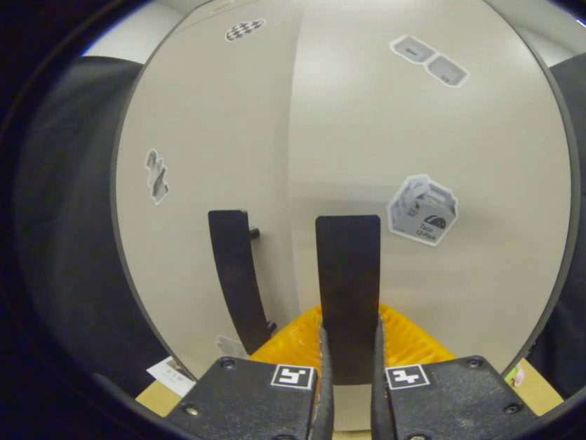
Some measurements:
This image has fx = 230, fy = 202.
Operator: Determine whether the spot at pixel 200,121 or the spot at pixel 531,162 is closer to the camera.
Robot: spot at pixel 531,162
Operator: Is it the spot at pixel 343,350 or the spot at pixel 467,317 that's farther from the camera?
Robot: spot at pixel 467,317
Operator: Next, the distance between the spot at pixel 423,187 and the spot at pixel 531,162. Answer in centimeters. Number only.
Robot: 10.2
